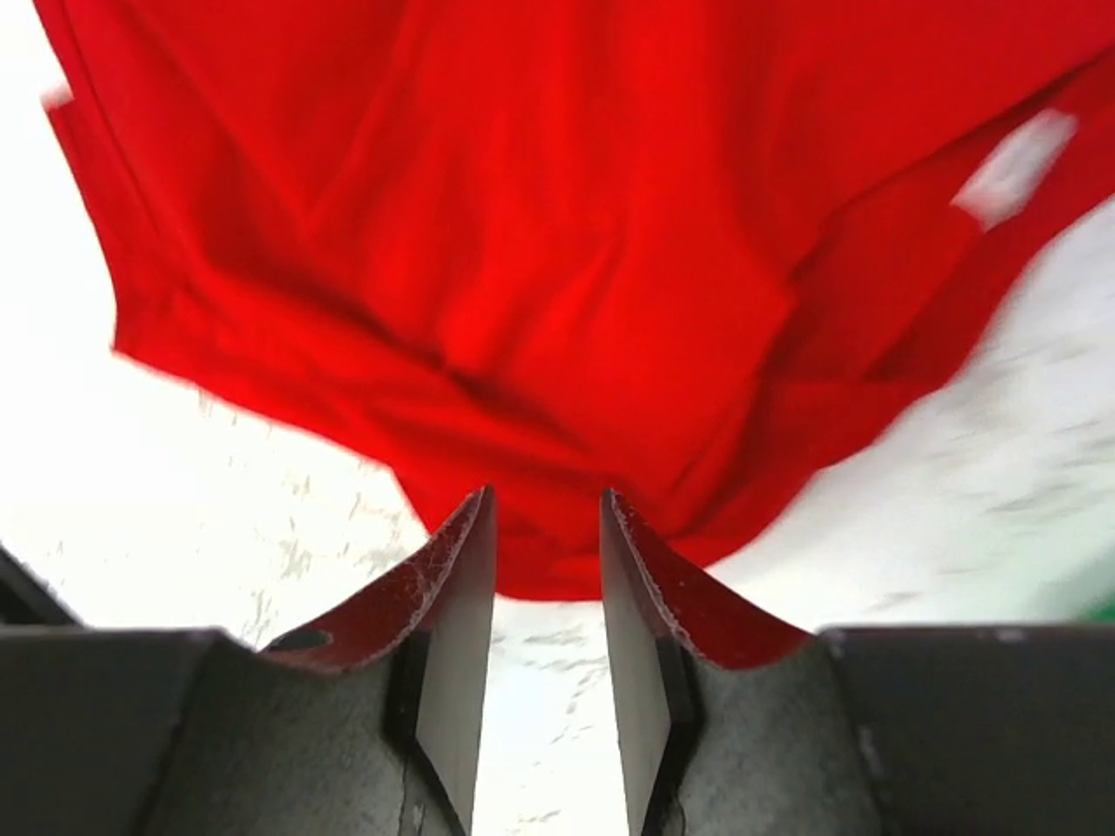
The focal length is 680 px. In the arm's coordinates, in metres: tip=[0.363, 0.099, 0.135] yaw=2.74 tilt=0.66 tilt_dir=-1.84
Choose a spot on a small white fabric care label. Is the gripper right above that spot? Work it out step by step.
Small white fabric care label: at (1004, 183)
Going straight down, the gripper lands at: (577, 418)
Gap right in the image ≈ 0.140 m
Gap up in the image ≈ 0.080 m
Image right, in the arm's axes = (cos(yaw), sin(yaw)) = (cos(2.74), sin(2.74)) = (-0.920, 0.391)
Image up, in the arm's axes = (-sin(yaw), cos(yaw)) = (-0.391, -0.920)
Move = gap right · image right + gap up · image up = 0.140 · (-0.920, 0.391) + 0.080 · (-0.391, -0.920) = (-0.160, -0.019) m
Target = tip + move = (0.363, 0.099) + (-0.160, -0.019) = (0.203, 0.080) m
Distance to move = √((-0.160)² + (-0.019)²) = 0.161 m
Lined up (within 0.02 m)? 0.161 ≥ 0.02, so no
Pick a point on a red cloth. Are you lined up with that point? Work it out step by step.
Red cloth: at (563, 251)
Going straight down, the gripper lands at: (577, 418)
Gap right in the image ≈ -0.006 m
Gap up in the image ≈ 0.060 m
Image right, in the arm's axes = (cos(yaw), sin(yaw)) = (cos(2.74), sin(2.74)) = (-0.920, 0.391)
Image up, in the arm's axes = (-sin(yaw), cos(yaw)) = (-0.391, -0.920)
Move = gap right · image right + gap up · image up = -0.006 · (-0.920, 0.391) + 0.060 · (-0.391, -0.920) = (-0.018, -0.058) m
Target = tip + move = (0.363, 0.099) + (-0.018, -0.058) = (0.345, 0.041) m
Distance to move = √((-0.018)² + (-0.058)²) = 0.061 m
Lined up (within 0.02 m)? 0.061 ≥ 0.02, so no
